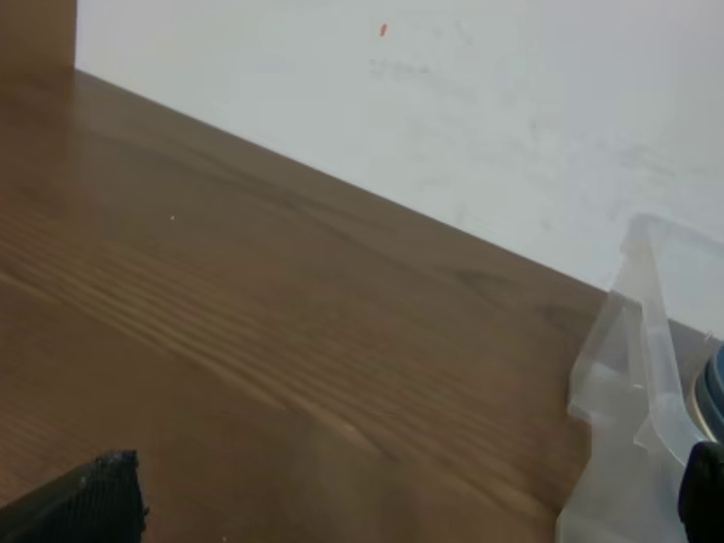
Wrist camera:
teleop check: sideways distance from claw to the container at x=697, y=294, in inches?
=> Right 8.8in.
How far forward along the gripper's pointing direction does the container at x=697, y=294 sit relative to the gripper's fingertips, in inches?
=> Approximately 12.1in.
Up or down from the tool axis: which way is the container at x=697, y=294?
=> Down.
